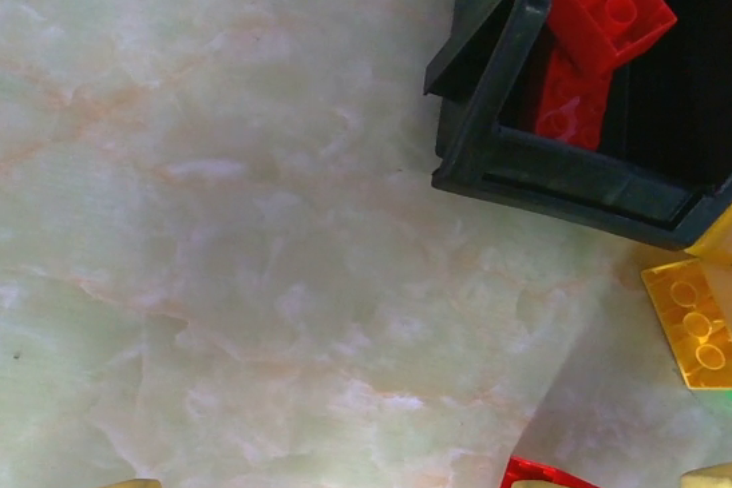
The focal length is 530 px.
**If the camera were level and pointing due south, would the yellow-orange lego at pixel (699,297) be toward the east or west?**
West.

**If you push the red lego at pixel (604,28) toward the centre of the photo, on which side of it are you, left or right?**
Right.

